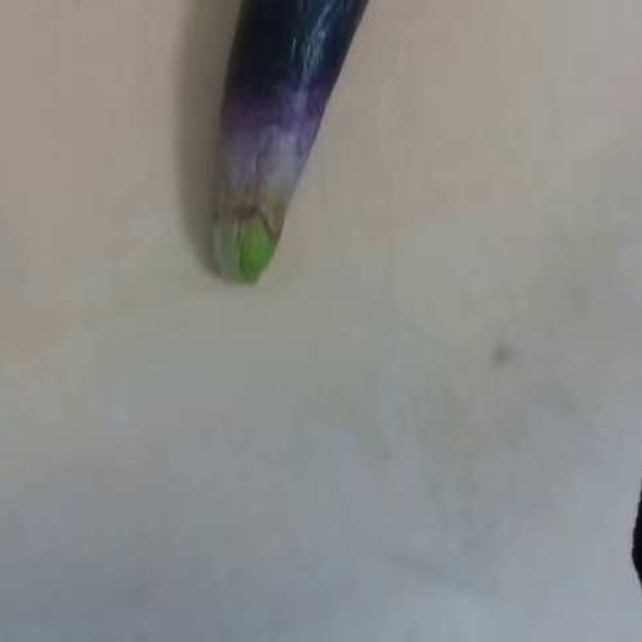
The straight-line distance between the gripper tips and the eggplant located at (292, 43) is 8.1 inches.
